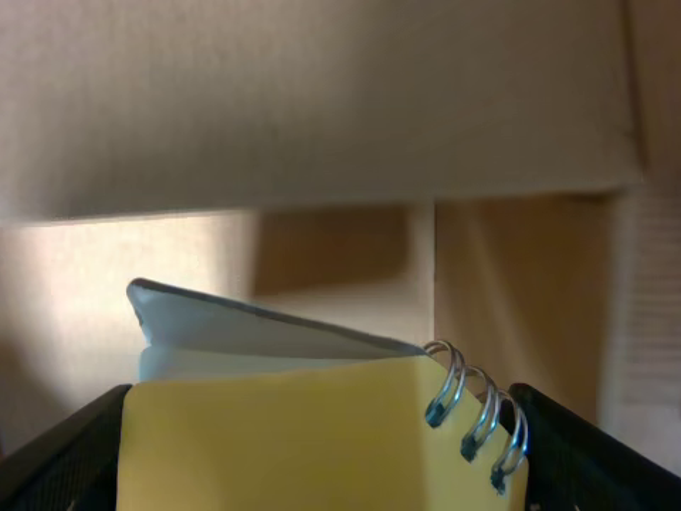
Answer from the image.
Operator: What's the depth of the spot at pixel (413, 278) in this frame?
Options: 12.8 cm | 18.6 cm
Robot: 18.6 cm
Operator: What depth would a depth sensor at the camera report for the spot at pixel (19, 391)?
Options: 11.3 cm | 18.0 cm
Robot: 18.0 cm
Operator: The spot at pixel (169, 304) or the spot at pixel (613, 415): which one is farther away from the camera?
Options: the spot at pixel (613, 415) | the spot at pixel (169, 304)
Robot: the spot at pixel (613, 415)
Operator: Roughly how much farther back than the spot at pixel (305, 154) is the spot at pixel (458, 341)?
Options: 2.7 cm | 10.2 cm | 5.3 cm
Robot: 10.2 cm
